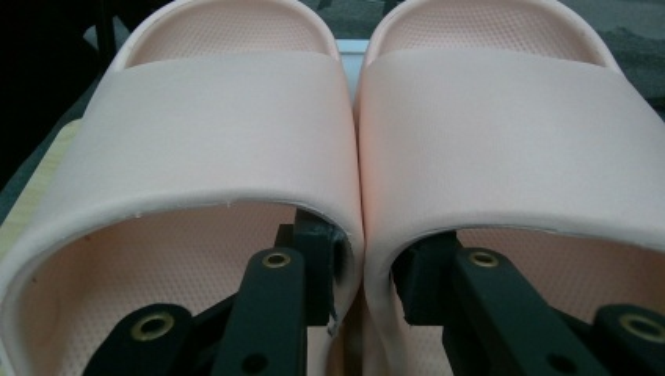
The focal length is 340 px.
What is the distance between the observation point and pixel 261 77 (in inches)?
3.67

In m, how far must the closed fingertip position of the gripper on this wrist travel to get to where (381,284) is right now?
0.032

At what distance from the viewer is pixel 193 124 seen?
0.082 metres

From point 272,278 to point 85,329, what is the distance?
81 millimetres

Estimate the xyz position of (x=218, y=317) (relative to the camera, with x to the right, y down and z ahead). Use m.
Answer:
(-0.021, 0.024, 0.063)

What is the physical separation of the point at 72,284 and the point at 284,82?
0.088 meters

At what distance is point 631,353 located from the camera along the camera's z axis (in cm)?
5.0

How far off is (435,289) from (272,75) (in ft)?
0.226

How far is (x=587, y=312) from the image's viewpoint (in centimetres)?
10.6

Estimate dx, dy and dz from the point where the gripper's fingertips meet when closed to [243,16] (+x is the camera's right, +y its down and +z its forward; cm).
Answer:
(-4.8, -8.2, 3.8)

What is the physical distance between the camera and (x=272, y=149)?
81 millimetres

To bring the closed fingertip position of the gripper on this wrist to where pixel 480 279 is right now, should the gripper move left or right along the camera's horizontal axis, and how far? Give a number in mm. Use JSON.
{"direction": "right", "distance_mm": 19}

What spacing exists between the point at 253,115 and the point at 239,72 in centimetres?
1.7

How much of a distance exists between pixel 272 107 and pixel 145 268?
0.277 ft

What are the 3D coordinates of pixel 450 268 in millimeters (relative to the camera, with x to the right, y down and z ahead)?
(25, 17, 73)

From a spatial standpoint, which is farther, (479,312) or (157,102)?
(157,102)

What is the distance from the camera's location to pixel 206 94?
88 mm

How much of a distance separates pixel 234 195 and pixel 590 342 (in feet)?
0.235

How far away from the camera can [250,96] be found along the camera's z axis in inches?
3.50

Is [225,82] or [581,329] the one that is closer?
[581,329]

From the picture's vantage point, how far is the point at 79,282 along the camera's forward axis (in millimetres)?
105

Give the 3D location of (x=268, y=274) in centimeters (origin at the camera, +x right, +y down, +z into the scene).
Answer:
(-1.2, 1.7, 6.5)

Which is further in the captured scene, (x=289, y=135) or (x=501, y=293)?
(x=289, y=135)

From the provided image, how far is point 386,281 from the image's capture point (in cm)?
8.5

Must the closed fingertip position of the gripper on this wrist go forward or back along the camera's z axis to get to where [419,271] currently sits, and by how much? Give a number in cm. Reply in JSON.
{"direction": "back", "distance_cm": 3.8}
